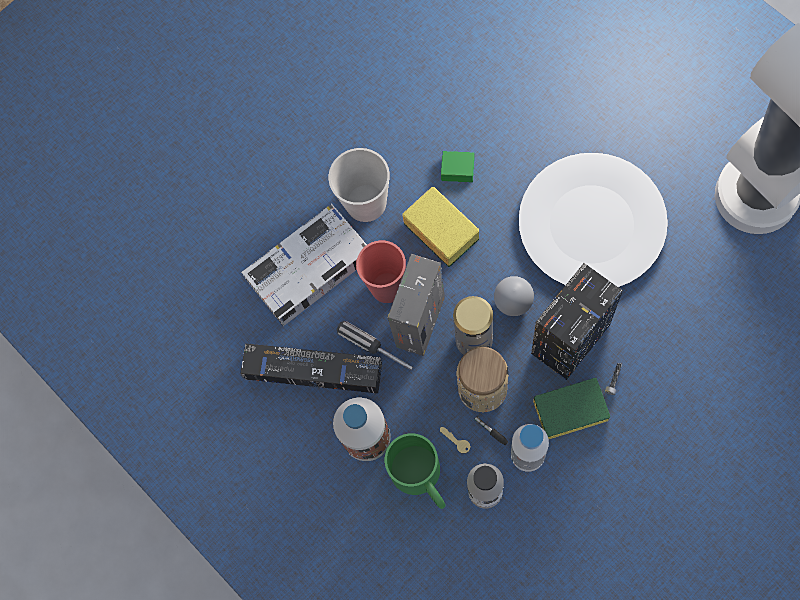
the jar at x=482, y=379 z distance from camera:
1.51 m
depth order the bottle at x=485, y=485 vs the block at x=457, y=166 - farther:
the block
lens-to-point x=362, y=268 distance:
1.60 m
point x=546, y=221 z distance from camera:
1.68 m
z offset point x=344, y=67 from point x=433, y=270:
0.27 m
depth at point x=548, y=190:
1.69 m
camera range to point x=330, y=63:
1.79 m
